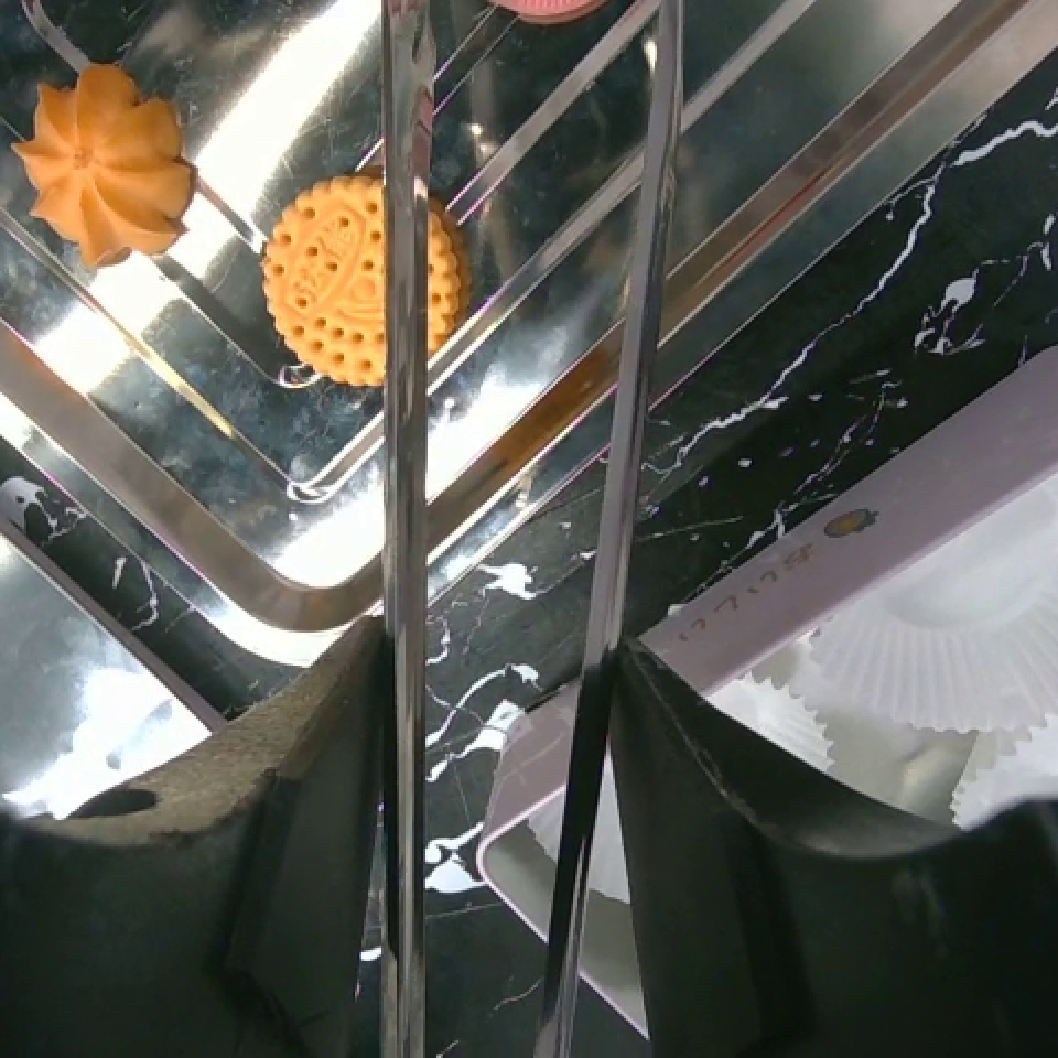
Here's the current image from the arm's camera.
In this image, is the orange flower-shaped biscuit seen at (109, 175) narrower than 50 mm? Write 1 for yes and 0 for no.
1
